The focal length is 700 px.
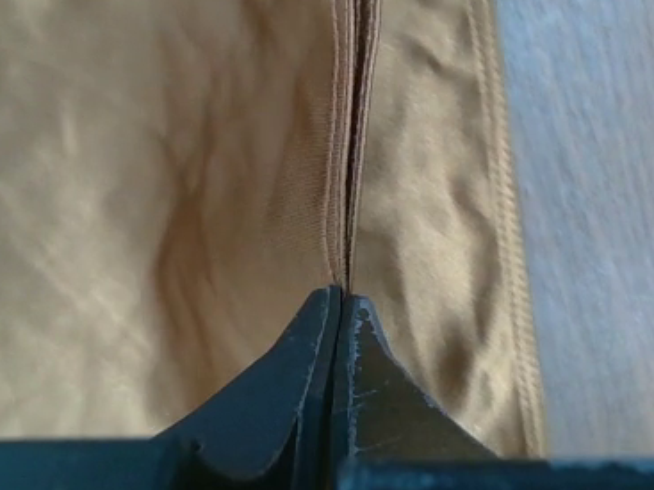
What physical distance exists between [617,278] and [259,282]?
0.12 metres

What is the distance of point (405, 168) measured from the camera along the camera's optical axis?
220 mm

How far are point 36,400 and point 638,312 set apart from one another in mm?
192

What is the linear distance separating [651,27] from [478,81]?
5.7 centimetres

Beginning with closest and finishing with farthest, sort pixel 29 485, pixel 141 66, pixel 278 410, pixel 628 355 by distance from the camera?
pixel 29 485 → pixel 278 410 → pixel 141 66 → pixel 628 355

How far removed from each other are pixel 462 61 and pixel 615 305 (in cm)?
9.6

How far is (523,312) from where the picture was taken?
229mm

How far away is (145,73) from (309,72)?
5.0 centimetres

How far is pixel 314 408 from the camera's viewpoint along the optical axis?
8.7 centimetres

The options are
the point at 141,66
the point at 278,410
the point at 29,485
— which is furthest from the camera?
the point at 141,66

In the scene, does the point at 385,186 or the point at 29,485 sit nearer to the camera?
the point at 29,485

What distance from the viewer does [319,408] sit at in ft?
0.29

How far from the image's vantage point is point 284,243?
0.654 feet

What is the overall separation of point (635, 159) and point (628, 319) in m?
0.05

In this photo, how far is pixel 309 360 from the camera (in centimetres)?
10.4

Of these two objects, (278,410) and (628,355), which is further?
(628,355)

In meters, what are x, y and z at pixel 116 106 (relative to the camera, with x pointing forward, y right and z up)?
(0.208, -0.062, 0.041)

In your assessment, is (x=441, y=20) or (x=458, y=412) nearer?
(x=441, y=20)

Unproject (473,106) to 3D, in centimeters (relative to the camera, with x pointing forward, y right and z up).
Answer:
(21.6, 4.7, 4.4)

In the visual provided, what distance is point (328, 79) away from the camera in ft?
0.63

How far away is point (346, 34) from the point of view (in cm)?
18.7

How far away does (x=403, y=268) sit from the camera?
0.22 m

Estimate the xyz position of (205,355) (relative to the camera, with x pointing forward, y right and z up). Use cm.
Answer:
(21.3, -3.6, -3.2)
